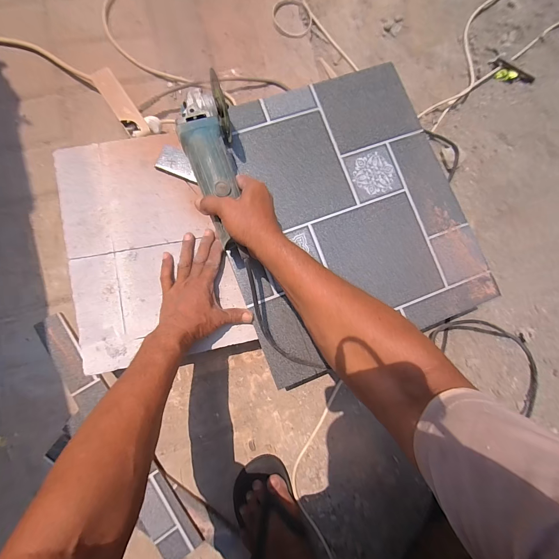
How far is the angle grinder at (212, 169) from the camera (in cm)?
44.7
